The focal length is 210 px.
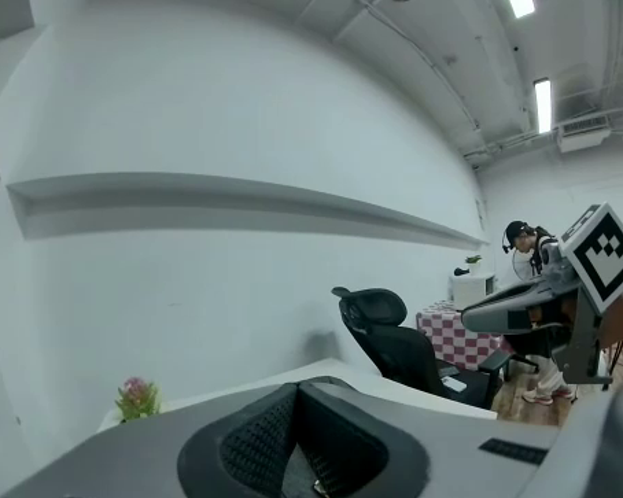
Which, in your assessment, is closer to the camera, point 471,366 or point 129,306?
point 129,306

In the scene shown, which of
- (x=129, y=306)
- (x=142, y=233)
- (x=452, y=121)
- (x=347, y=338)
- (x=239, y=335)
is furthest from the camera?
(x=452, y=121)

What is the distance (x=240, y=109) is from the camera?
0.815 m

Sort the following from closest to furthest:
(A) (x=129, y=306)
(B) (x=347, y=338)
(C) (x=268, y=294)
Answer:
(A) (x=129, y=306) < (C) (x=268, y=294) < (B) (x=347, y=338)

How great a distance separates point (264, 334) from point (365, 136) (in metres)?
1.367

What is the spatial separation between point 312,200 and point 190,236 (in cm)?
61.3

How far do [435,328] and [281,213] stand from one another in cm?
143.7

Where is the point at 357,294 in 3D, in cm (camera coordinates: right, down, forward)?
(16.1, 15.5, 70.2)

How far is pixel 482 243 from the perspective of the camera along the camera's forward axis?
129.93 inches

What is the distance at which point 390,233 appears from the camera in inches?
60.82

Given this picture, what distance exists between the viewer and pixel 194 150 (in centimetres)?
66.8

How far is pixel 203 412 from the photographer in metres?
0.061

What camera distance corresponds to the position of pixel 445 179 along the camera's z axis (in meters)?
2.266

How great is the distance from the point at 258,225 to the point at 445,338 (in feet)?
5.093

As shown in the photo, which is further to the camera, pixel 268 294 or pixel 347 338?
pixel 347 338

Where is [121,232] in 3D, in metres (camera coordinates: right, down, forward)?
(-0.687, -0.084, 0.593)

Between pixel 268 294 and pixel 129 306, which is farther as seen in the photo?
pixel 268 294

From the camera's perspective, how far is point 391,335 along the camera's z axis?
639 mm

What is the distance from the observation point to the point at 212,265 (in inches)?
30.36

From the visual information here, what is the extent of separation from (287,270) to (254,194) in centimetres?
38.1

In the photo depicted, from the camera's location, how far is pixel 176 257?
69.7 cm

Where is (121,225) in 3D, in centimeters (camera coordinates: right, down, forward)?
(-69.0, -11.0, 59.8)

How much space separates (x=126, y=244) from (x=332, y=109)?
130.1 cm
